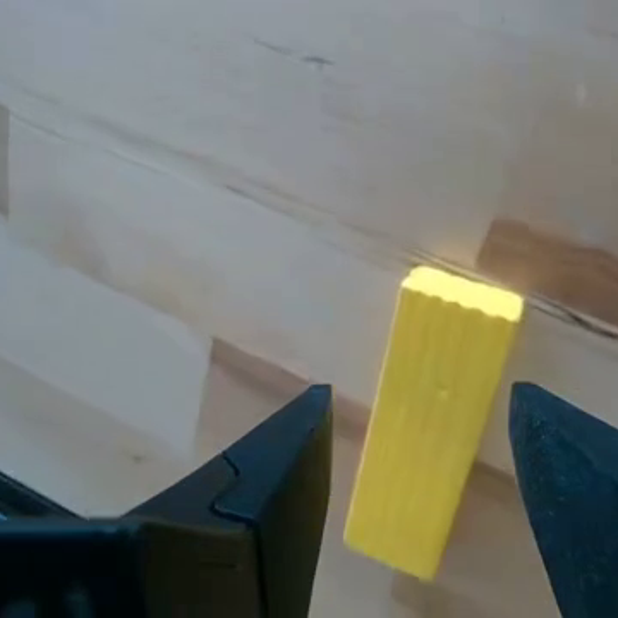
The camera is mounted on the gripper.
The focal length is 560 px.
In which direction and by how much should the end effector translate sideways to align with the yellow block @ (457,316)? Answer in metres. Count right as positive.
0.006

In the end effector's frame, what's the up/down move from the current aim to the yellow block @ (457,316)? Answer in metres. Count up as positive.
0.017

